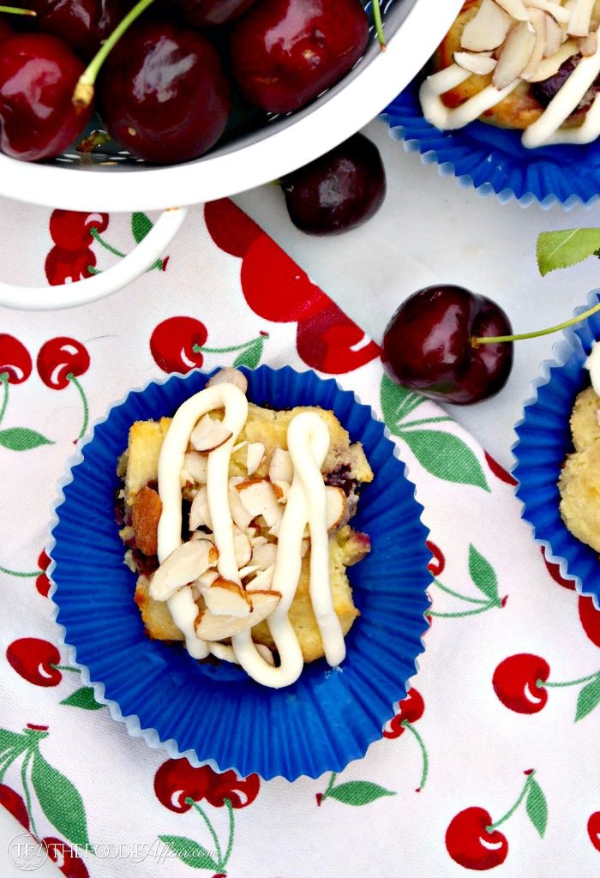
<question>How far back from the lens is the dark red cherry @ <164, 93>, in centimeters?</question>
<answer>approx. 21.6 centimetres</answer>
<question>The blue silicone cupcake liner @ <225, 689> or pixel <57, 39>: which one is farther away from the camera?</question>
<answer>the blue silicone cupcake liner @ <225, 689></answer>
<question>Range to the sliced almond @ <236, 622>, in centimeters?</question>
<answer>approx. 24.9 centimetres</answer>
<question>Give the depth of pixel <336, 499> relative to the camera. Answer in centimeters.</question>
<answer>approx. 25.8 centimetres</answer>
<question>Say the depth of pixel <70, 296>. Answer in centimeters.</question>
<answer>approx. 21.8 centimetres</answer>
